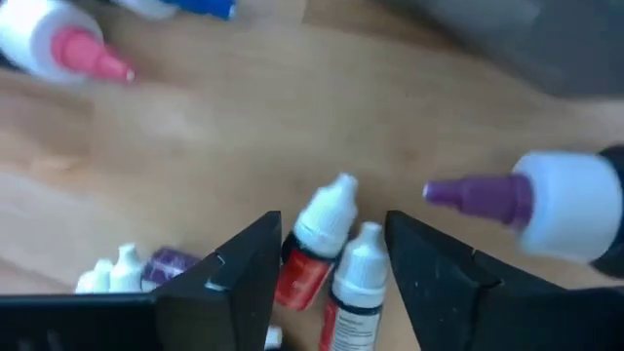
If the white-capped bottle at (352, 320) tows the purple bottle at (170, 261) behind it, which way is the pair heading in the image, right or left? right
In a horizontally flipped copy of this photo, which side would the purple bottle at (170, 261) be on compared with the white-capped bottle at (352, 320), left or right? right
